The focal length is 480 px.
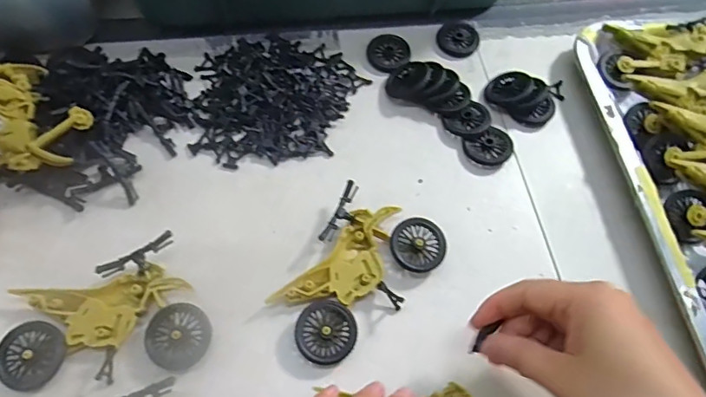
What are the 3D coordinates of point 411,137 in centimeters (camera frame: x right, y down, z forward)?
(4.6, -4.8, 37.9)

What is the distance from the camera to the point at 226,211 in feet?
1.122

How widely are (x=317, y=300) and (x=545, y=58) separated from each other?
0.294 m

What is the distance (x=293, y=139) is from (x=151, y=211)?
0.113 m

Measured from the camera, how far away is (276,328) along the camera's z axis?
0.305m

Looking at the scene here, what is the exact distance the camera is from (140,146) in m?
0.360

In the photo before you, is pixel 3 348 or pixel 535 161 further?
pixel 535 161

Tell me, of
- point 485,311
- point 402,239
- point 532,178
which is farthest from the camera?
point 532,178

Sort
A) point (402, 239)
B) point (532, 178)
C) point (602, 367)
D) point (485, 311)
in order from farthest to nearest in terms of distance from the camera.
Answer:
point (532, 178) > point (402, 239) > point (485, 311) > point (602, 367)

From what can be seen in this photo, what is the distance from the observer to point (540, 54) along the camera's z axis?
42.7cm

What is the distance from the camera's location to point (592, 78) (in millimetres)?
393

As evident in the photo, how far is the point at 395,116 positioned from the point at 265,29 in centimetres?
13.9

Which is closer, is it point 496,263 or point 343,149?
point 496,263

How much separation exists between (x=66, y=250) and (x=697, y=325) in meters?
0.404

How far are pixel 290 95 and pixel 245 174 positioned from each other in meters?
0.070

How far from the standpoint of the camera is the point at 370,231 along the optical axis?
1.076 feet

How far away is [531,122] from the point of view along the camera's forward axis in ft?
1.287

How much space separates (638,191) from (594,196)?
30mm

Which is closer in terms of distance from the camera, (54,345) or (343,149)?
(54,345)

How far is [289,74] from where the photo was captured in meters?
0.375

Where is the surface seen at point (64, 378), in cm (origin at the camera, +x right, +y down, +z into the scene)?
(-16.8, 10.5, 28.2)

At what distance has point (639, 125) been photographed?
37.4 centimetres

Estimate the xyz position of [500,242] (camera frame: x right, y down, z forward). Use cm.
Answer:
(10.4, 3.1, 34.1)
